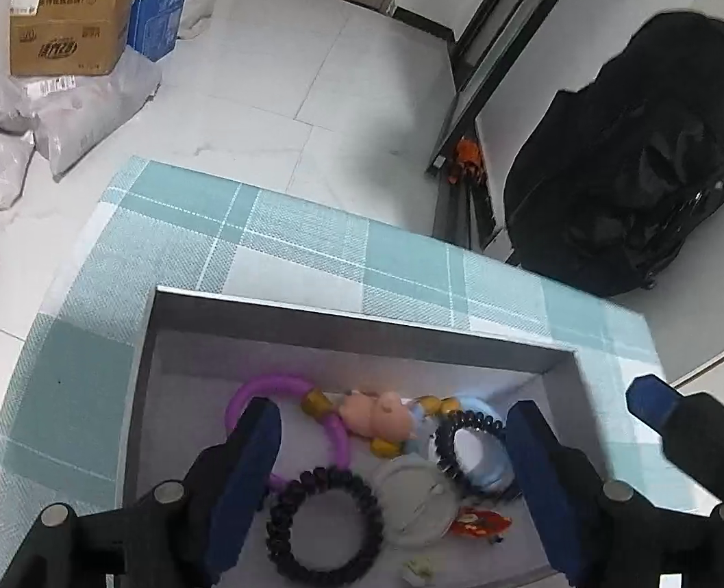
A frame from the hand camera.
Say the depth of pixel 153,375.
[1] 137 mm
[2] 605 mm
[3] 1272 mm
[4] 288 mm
[1]
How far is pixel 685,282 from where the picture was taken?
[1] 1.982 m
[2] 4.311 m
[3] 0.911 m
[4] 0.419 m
[4]
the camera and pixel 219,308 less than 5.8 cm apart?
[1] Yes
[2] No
[2]
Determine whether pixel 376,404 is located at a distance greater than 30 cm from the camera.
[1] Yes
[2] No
[2]
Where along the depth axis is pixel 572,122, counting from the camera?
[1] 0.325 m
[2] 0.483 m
[2]
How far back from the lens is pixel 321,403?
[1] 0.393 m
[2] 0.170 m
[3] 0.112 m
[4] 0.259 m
[2]
